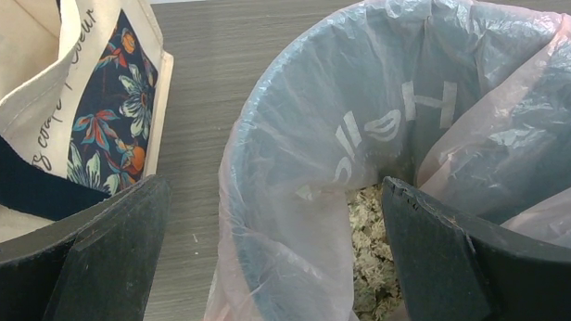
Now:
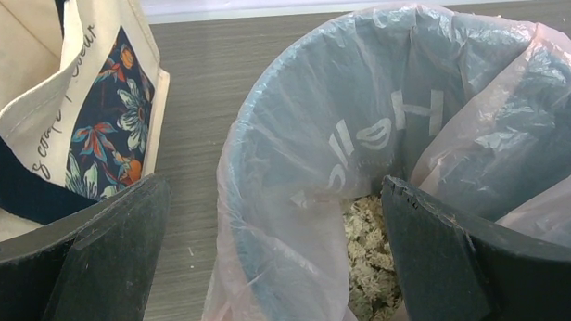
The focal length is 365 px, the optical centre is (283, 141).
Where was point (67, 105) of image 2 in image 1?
[67, 93]
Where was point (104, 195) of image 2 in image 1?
[107, 184]
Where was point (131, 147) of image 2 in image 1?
[134, 134]
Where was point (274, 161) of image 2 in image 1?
[279, 159]
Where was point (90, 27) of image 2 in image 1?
[89, 11]
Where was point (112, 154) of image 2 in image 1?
[115, 142]
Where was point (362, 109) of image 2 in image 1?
[371, 101]
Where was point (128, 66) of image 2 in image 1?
[130, 50]
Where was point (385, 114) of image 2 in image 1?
[394, 106]
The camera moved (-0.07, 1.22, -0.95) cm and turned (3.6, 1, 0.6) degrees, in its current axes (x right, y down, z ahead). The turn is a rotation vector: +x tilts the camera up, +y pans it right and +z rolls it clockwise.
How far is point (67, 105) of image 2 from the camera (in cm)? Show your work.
Same point in image 1: (67, 93)
Lens distortion: small
Without the rotation = (67, 93) rotated by (-3.6, -1, -0.6) degrees = (59, 118)
Shift in y = 118 − 105 = 13 px
Pixels from centre = 118 − 141 = -23 px
Depth = (focal length × move down − pixels from centre × move ahead) / shift = (365 × 1.22 − (-23) × (-0.95)) / 13 = (445.3 − 21.85) / 13 = 423.45 / 13 = 32.6 cm
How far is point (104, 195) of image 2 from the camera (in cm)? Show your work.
Same point in image 1: (107, 184)
Lens distortion: small
Without the rotation = (107, 184) rotated by (-3.6, -1, -0.6) degrees = (98, 210)
Shift in y = 210 − 195 = 15 px
Pixels from centre = 210 − 141 = 69 px
Depth = (focal length × move down − pixels from centre × move ahead) / shift = (365 × 1.22 − 69 × (-0.95)) / 15 = (445.3 − (-65.55)) / 15 = 510.85 / 15 = 34.1 cm
